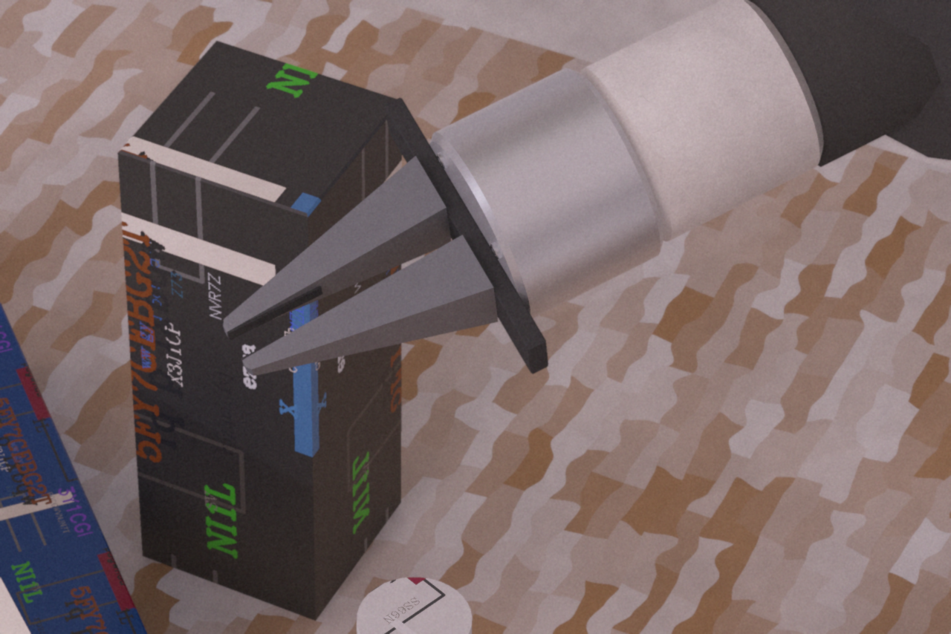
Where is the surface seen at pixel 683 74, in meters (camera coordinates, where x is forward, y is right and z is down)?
(1.148, 0.061, -0.071)

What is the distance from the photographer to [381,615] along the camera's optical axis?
1.017 m

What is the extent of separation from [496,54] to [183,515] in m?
0.310

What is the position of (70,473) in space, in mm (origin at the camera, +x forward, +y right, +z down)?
(1327, -138, 53)

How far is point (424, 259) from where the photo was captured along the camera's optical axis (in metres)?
1.149

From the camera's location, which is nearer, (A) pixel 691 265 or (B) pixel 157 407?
(B) pixel 157 407

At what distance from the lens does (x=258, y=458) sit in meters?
1.290

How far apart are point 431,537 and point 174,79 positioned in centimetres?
27.2

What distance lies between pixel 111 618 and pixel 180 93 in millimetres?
174

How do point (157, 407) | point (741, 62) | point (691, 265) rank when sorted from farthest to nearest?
point (691, 265)
point (157, 407)
point (741, 62)

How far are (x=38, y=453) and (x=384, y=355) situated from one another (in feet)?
0.413

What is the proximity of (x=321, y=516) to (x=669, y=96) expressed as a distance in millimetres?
231

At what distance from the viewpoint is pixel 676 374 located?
142.4 centimetres

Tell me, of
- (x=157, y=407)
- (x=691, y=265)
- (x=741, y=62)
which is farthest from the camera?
(x=691, y=265)

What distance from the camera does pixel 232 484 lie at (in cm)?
130.4

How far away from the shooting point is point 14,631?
1.162m

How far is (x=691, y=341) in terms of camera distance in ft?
4.715

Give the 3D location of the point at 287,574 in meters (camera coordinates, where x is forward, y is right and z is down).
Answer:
(1.321, -0.064, 0.087)

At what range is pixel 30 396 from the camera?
135.5cm

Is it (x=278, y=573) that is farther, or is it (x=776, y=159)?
(x=278, y=573)

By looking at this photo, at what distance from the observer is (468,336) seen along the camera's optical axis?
143.7 centimetres

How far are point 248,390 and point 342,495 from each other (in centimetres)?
6.3
